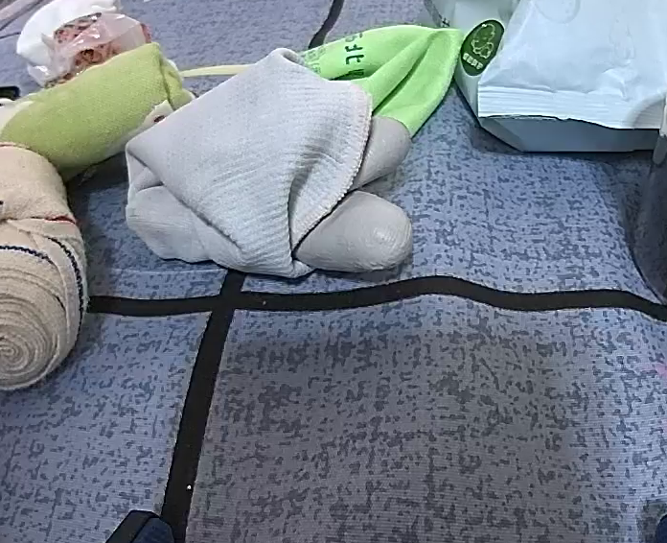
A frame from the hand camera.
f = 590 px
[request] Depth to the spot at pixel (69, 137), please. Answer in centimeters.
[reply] 18 cm
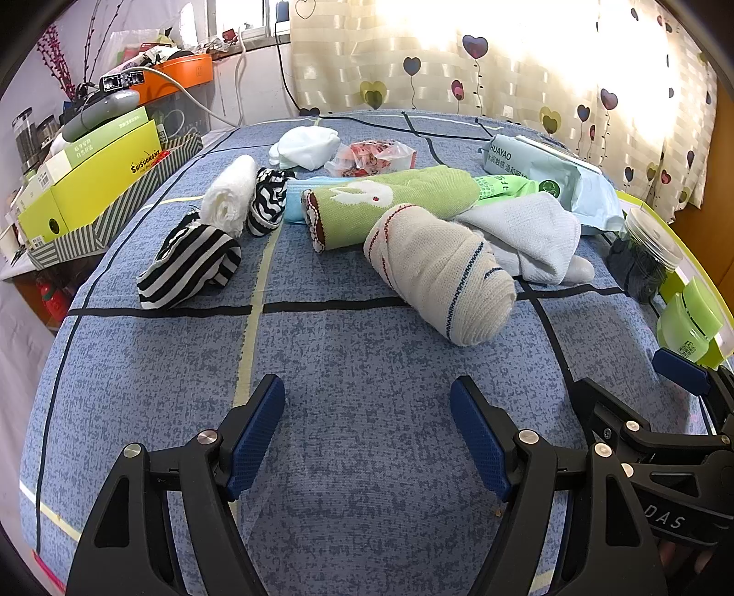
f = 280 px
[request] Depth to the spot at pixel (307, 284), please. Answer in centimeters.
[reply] 16 cm
